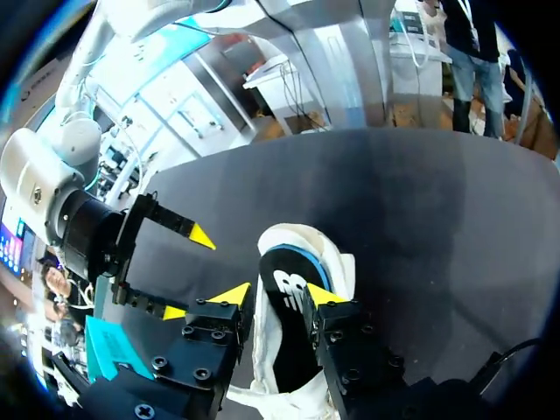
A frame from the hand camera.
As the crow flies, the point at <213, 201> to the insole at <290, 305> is 12.2 inches.
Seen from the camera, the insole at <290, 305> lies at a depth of 6.2 inches.
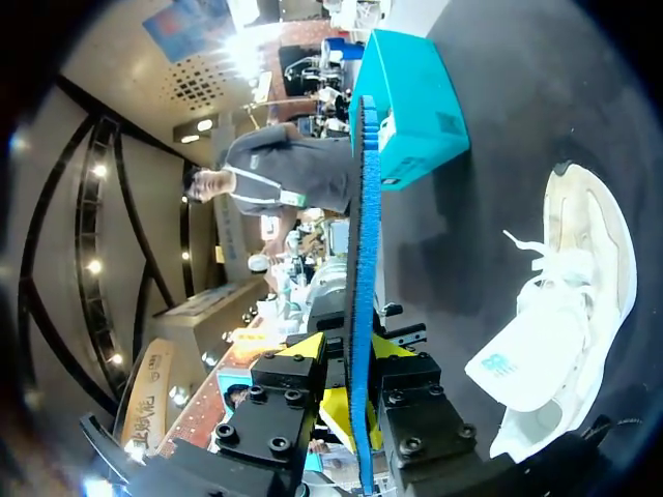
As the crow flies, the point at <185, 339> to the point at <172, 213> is 140.2 inches.
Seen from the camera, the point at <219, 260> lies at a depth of 268.3 inches.
